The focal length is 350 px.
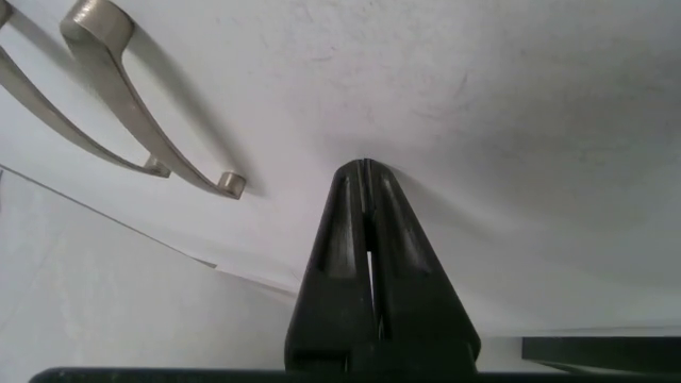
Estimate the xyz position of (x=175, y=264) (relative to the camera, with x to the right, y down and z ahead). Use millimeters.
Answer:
(-364, 162, 774)

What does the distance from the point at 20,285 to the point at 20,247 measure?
0.327ft

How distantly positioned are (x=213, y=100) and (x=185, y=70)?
17mm

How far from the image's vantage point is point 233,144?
0.182m

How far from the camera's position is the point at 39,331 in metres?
0.738

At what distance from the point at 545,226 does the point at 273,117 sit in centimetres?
13.5

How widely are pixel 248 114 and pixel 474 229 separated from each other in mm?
132

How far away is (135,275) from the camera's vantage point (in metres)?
0.773

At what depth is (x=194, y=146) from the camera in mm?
198

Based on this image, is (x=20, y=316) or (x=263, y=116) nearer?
(x=263, y=116)

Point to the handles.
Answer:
(149,117)

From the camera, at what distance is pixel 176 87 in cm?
14.9

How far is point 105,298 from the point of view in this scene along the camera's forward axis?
758mm

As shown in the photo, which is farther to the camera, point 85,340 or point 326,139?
point 85,340

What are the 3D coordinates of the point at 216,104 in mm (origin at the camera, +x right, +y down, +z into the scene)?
(-53, -38, 151)

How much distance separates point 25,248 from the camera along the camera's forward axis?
83.1 cm

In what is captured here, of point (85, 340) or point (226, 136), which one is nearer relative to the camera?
point (226, 136)

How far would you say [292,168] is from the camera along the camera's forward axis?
0.187m
